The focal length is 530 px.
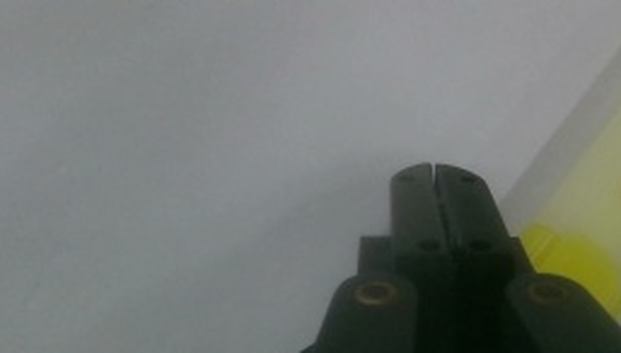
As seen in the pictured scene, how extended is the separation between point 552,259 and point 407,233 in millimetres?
27

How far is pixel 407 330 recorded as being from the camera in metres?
0.062

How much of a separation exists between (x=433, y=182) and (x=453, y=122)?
3.2cm

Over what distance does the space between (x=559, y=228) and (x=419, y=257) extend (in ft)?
0.099

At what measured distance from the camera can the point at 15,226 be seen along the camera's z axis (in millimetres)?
118

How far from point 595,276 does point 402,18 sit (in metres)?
0.075

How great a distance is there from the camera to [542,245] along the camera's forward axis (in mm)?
86

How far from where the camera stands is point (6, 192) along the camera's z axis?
12.0cm

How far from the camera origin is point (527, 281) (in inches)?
2.76

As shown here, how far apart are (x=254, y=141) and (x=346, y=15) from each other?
0.038 metres

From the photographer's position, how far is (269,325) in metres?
0.109

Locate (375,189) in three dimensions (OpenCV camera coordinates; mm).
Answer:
(15, 3, 116)

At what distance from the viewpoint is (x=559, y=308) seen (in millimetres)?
64

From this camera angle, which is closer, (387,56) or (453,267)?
(453,267)

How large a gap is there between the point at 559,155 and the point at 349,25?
59 mm

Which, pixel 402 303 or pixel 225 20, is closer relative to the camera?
pixel 402 303

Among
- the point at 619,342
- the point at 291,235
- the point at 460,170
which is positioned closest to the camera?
the point at 619,342

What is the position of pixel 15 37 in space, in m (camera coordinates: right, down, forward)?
(-0.067, -0.032, 0.130)

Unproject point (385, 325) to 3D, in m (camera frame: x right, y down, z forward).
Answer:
(0.009, 0.018, 0.063)

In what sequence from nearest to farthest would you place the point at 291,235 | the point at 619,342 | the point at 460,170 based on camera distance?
the point at 619,342 → the point at 460,170 → the point at 291,235

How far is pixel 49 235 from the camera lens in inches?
4.60

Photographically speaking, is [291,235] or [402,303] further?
[291,235]

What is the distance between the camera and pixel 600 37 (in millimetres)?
123
